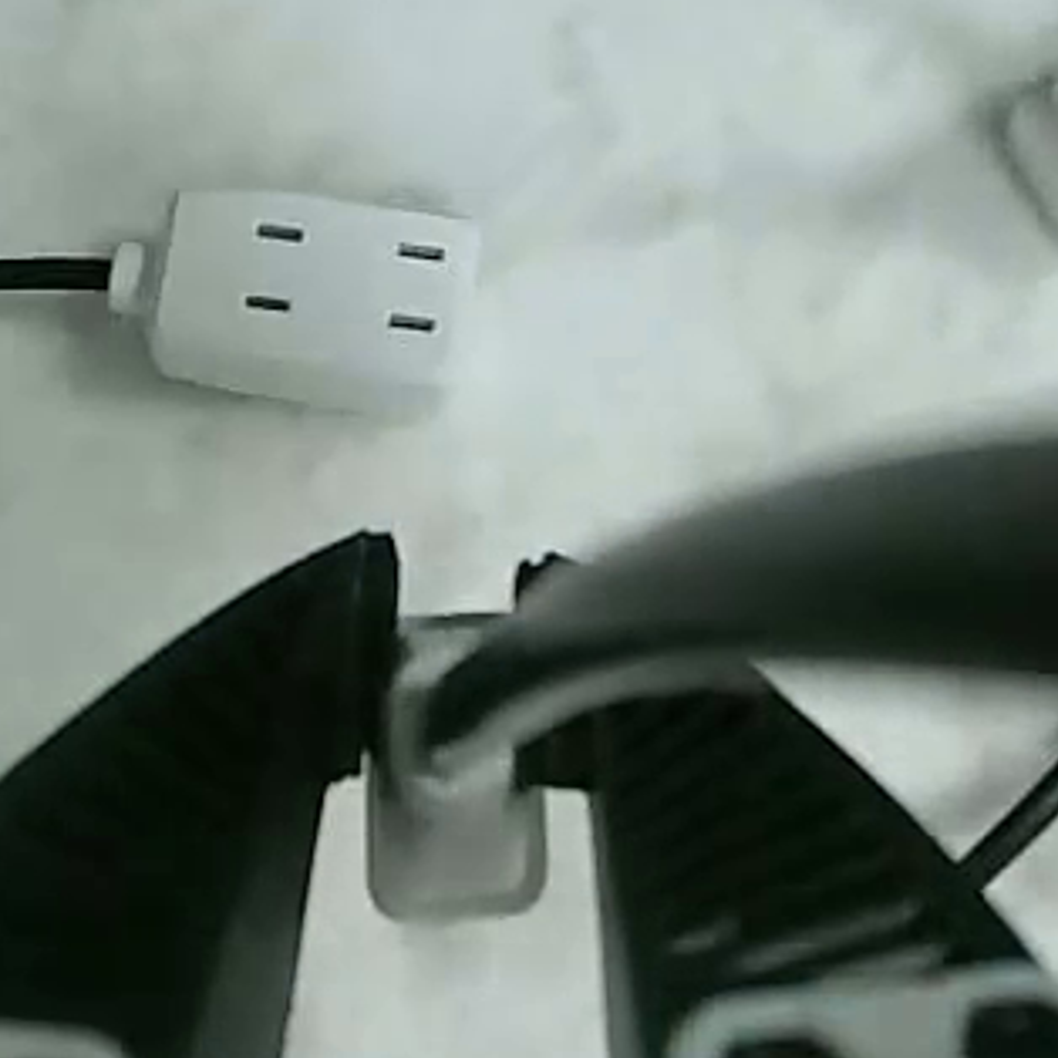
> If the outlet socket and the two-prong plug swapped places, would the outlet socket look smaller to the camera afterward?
no
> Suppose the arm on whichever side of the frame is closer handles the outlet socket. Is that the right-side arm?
no
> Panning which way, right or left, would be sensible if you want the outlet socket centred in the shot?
left
